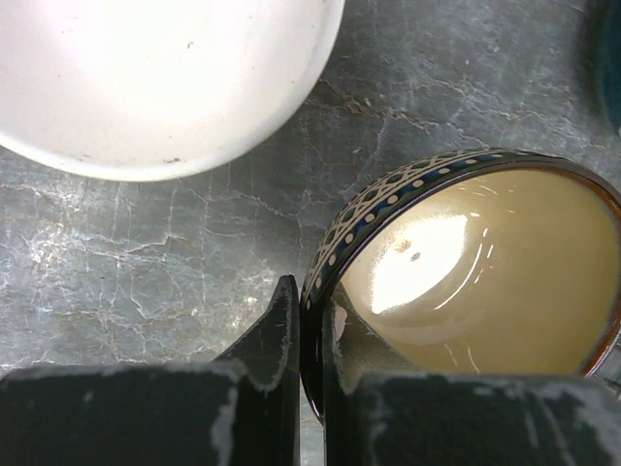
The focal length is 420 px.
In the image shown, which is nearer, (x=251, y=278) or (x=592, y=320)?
(x=592, y=320)

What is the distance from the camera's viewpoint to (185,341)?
20.1 centimetres

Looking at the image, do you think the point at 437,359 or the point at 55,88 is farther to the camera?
the point at 437,359

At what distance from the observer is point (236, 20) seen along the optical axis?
0.155 metres

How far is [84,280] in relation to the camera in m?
0.181

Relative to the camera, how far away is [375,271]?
0.170 m

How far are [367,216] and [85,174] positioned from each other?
7.8 cm

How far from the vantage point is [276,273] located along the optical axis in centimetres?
20.1

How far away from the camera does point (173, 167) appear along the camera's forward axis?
121mm

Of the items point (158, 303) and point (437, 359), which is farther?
point (158, 303)

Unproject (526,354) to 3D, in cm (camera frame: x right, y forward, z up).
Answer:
(8.4, 16.0, -4.7)

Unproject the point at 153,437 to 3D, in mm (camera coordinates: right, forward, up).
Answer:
(-12, 31, -15)

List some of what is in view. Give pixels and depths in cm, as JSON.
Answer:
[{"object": "white bowl", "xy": [124, 78], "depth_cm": 15.1}]

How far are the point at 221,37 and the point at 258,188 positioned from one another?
62 mm

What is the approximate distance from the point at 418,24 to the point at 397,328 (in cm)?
13.1

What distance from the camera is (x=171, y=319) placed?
0.643ft

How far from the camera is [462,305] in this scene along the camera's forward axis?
0.579 ft

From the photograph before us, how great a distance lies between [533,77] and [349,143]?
0.322ft
